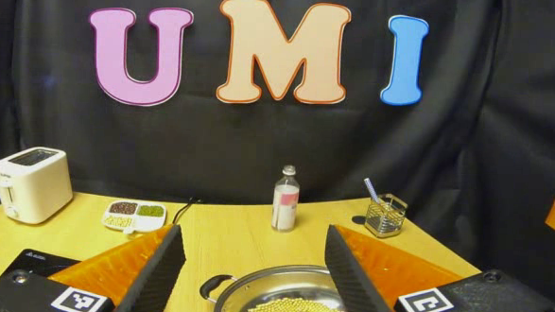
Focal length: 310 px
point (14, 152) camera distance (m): 0.701
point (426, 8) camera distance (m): 0.727
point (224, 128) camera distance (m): 0.790
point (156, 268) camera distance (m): 0.113
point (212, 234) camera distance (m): 0.688
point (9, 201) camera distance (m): 0.478
